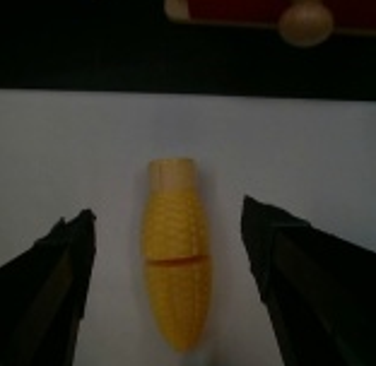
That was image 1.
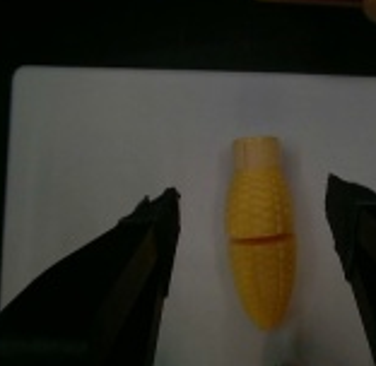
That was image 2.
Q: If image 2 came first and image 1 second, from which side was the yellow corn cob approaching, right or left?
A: right
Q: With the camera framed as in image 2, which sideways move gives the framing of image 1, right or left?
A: right
